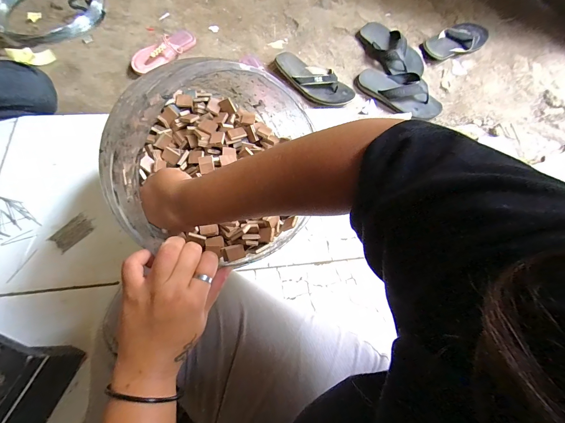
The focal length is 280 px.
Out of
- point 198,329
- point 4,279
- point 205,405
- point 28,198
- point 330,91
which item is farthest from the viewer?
point 330,91

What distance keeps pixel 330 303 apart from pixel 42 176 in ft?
2.091

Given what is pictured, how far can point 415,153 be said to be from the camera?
0.180 m

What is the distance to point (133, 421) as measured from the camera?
0.730ft

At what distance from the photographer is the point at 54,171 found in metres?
0.597

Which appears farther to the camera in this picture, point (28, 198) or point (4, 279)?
point (28, 198)

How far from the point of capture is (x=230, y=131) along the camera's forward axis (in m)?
0.429

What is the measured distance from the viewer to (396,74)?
2.837ft

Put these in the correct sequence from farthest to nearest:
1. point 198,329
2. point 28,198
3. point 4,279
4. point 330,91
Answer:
point 330,91 > point 28,198 > point 4,279 > point 198,329

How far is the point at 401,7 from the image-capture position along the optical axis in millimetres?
1012

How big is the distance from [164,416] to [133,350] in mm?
60

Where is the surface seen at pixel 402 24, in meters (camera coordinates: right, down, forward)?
(0.409, -0.640, 0.973)

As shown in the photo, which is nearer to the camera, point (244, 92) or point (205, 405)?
point (205, 405)

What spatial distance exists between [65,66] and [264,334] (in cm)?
96.1

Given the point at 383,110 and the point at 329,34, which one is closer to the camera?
the point at 383,110

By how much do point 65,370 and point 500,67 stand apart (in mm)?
1416

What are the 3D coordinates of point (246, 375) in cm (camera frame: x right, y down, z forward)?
(-4.0, 18.2, 31.7)

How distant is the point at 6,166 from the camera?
58.8cm

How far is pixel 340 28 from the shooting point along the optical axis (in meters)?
0.966

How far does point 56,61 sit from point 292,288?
3.085ft

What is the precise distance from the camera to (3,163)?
0.589 m

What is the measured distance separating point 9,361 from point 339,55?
103.7 cm

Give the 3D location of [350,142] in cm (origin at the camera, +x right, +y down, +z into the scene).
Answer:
(5.0, -5.1, 21.0)
